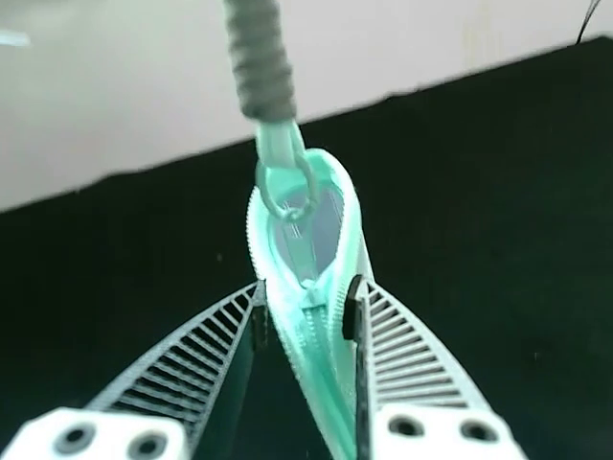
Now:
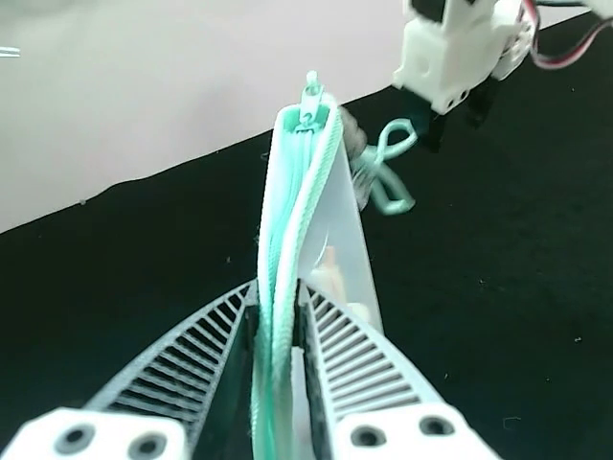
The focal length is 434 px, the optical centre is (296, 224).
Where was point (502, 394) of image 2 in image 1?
hidden
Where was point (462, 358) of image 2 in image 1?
hidden
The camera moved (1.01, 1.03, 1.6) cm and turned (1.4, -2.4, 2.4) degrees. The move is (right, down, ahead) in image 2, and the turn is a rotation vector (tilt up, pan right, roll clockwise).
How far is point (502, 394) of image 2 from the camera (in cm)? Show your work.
In image 1: hidden, so can't triangulate
Estimated depth ≈ 30.3 cm
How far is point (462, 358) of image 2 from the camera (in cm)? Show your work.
In image 1: hidden, so can't triangulate
Estimated depth ≈ 32.2 cm
